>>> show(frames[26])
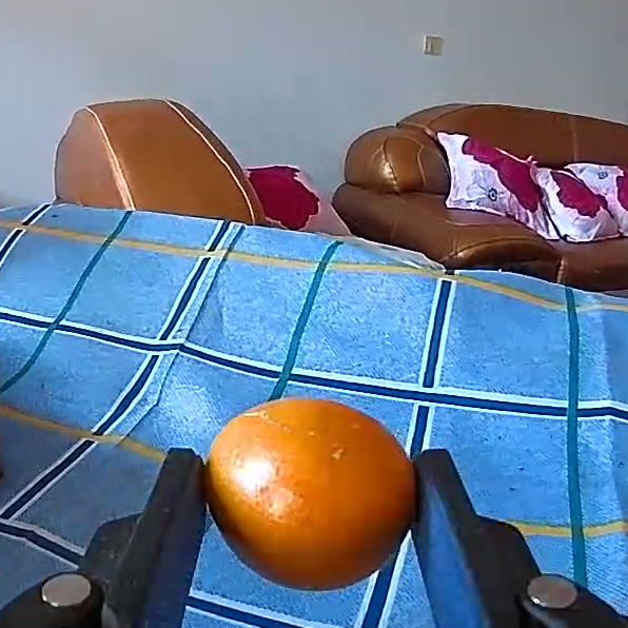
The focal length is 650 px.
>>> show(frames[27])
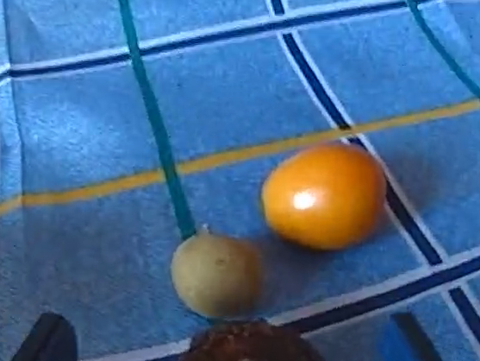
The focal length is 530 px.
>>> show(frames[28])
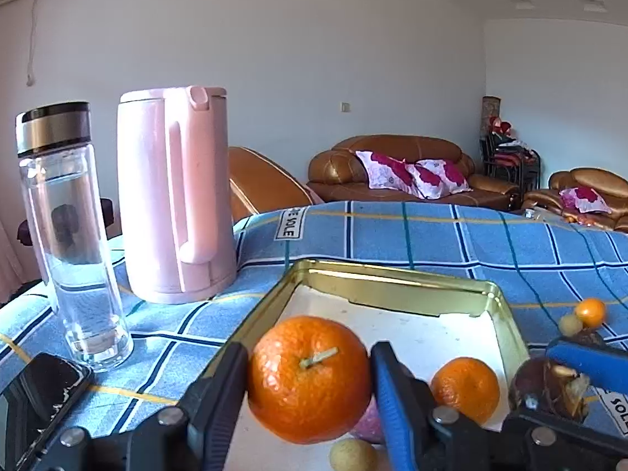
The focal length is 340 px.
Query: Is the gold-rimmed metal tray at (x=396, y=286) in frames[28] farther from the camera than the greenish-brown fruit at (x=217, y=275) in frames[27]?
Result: yes
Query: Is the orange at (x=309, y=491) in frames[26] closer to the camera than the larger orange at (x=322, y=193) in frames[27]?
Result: yes
